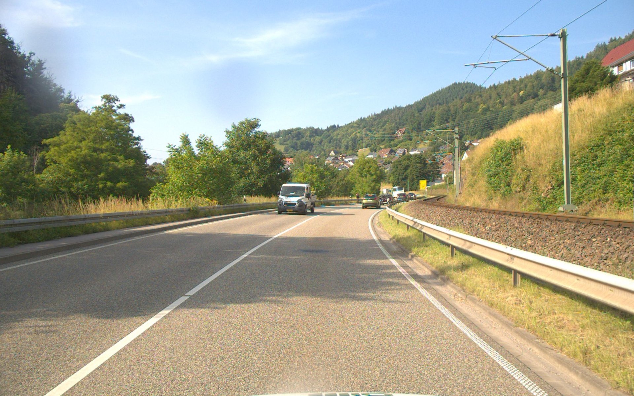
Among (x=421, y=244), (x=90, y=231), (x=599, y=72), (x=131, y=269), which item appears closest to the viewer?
(x=131, y=269)

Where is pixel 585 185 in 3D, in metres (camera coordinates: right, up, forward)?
(12.62, 0.44, 25.58)

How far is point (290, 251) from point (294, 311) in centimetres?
733

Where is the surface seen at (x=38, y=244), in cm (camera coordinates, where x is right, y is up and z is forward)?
(-724, -121, 1362)

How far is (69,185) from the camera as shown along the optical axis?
47.6 meters

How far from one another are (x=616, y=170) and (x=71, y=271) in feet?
75.3

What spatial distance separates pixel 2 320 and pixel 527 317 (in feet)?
20.2

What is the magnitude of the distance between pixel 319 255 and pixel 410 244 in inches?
139

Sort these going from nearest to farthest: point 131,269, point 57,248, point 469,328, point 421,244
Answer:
1. point 469,328
2. point 131,269
3. point 57,248
4. point 421,244

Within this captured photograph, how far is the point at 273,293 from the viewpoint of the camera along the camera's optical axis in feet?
27.5

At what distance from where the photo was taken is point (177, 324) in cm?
627

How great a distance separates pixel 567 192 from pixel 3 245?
21147mm

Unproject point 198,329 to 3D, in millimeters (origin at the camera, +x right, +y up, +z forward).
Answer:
(-1399, -1448, 6014)

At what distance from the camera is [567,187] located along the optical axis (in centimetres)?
2660

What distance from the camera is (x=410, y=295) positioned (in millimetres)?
8398

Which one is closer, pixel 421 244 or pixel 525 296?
pixel 525 296

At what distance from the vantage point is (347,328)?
245 inches

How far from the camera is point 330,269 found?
11203 millimetres

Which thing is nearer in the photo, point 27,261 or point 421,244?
point 27,261

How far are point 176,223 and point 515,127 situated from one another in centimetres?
2759

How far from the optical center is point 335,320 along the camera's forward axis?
259 inches

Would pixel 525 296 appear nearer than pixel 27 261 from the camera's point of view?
Yes

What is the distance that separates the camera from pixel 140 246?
1466 cm
